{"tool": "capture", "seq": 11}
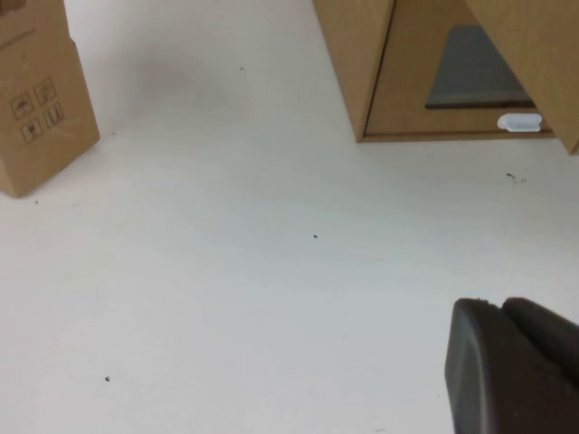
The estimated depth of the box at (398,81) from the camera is 414 millimetres.
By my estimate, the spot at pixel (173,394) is 302 millimetres from the camera.
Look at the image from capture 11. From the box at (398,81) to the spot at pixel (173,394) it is 273 millimetres.
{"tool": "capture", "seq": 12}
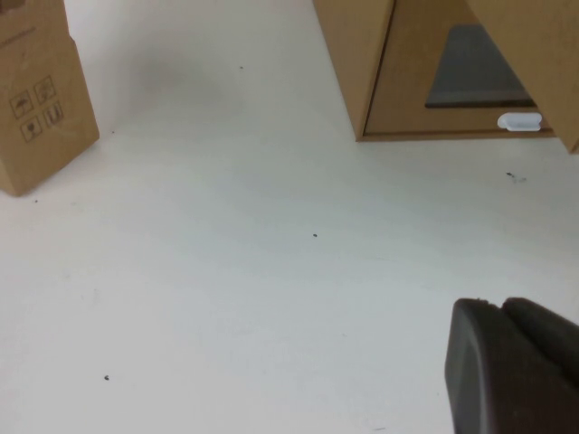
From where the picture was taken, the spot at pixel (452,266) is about 365 millimetres away.
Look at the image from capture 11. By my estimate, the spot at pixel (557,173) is 430 millimetres from the camera.
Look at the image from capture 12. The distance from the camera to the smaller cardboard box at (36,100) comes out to 370 millimetres.
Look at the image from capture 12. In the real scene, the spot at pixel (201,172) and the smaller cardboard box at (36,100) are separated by 124 millimetres, point to point.
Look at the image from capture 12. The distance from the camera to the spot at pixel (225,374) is 310 millimetres.
